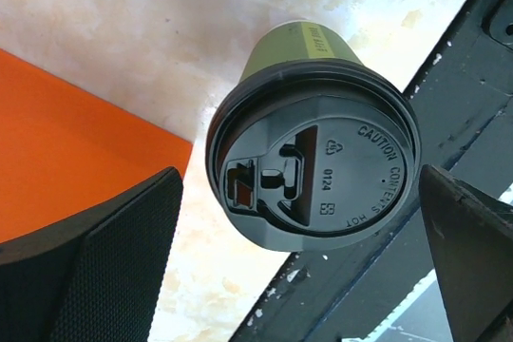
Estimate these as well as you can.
> Does the hand's line of travel pass the black lid at a distance of 3 cm or less? (yes/no)
yes
